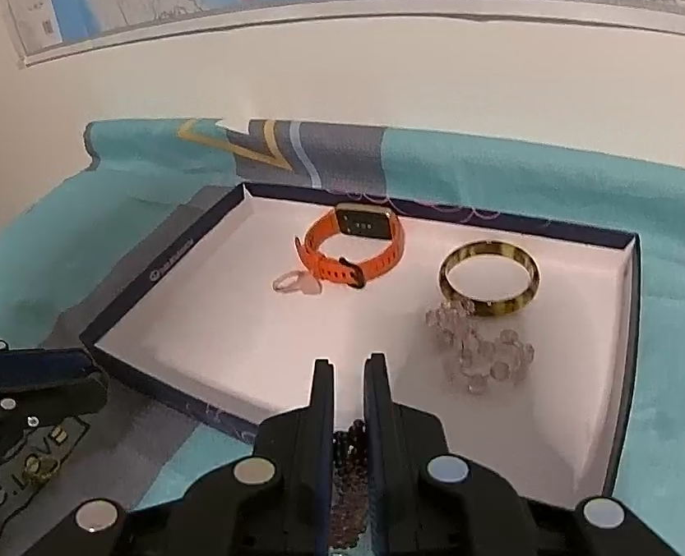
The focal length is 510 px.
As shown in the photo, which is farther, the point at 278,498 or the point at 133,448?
the point at 133,448

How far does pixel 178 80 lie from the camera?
490 mm

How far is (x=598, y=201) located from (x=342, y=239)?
188 mm

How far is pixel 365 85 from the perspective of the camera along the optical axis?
39.0cm

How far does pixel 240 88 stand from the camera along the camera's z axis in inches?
18.01

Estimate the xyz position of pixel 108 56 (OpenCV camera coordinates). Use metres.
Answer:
(-0.287, -0.267, 0.523)

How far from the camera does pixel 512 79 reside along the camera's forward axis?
1.070 ft

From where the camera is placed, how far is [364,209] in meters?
0.34

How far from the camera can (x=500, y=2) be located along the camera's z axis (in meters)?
0.29

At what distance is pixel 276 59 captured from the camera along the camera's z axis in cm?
41.6

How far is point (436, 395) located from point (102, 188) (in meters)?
0.45

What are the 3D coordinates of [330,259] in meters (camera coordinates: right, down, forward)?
(-0.007, -0.011, 0.317)

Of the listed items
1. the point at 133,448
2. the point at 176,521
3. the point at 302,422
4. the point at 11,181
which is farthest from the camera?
the point at 11,181

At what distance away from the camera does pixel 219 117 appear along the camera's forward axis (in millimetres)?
494

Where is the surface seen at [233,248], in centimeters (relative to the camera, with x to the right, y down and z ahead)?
(-8.2, -2.2, 37.4)

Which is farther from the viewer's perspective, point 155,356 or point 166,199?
point 166,199

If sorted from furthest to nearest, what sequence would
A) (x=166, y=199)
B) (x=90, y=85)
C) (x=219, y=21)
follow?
1. (x=90, y=85)
2. (x=166, y=199)
3. (x=219, y=21)

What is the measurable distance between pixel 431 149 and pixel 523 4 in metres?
0.13

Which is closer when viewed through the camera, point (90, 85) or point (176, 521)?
point (176, 521)

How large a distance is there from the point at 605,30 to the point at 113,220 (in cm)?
44.9

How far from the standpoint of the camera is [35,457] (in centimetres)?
25.0

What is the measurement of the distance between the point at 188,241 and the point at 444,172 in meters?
0.20

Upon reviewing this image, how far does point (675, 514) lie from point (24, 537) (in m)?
0.32
